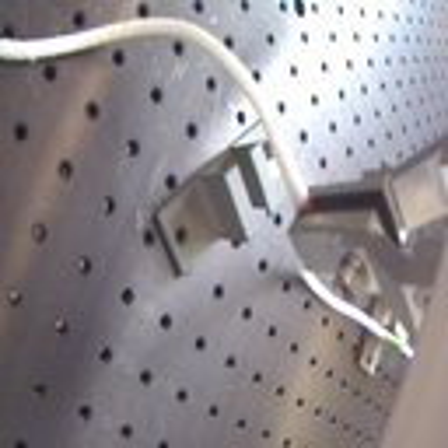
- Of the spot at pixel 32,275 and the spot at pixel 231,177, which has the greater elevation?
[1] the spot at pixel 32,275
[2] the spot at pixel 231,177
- [2] the spot at pixel 231,177
